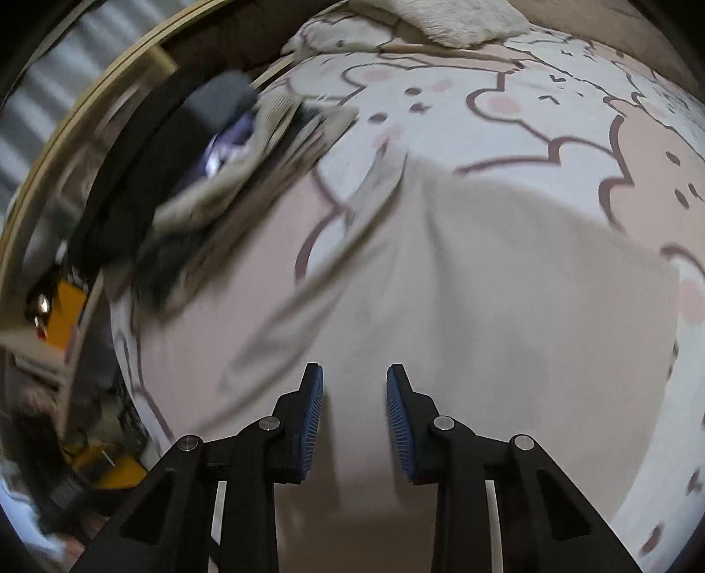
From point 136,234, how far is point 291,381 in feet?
0.570

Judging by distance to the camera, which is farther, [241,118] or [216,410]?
[241,118]

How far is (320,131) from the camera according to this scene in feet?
0.845

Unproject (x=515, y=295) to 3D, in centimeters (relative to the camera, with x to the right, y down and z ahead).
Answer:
(8.9, -0.3, 13.3)

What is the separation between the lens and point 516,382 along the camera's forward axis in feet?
0.378

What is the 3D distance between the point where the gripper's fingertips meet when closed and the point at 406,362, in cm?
2.9

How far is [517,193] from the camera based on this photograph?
15.6 centimetres

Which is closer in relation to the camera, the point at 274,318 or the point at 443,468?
the point at 443,468

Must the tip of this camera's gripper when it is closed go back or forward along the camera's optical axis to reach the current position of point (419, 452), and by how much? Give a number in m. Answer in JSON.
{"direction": "back", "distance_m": 0.061}

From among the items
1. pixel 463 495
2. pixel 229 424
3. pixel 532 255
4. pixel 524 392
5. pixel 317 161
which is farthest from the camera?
pixel 317 161

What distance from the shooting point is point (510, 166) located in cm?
16.7

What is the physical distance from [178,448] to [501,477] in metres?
0.099

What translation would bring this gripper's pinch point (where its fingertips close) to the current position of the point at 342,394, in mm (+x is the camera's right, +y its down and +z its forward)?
(-8, 16, 17)

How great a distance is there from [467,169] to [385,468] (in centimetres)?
21.2

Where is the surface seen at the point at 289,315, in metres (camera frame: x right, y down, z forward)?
(-0.044, 0.010, 0.179)

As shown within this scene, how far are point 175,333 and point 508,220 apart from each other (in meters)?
0.288

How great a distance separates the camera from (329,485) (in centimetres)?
12.5

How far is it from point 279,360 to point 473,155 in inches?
8.53

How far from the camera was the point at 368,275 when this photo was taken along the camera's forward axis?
17.2 cm

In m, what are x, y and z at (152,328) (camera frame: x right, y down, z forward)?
(-0.216, 0.029, 0.229)

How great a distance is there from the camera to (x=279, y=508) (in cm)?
12.6

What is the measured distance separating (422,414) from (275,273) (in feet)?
0.505

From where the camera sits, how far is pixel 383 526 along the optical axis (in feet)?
0.346

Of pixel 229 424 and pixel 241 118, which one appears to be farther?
pixel 241 118

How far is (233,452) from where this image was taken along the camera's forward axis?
0.207ft

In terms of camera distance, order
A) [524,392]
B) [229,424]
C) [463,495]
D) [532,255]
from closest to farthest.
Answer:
[463,495]
[524,392]
[532,255]
[229,424]

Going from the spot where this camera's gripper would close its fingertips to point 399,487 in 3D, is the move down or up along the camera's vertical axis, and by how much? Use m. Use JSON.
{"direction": "down", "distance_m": 0.059}
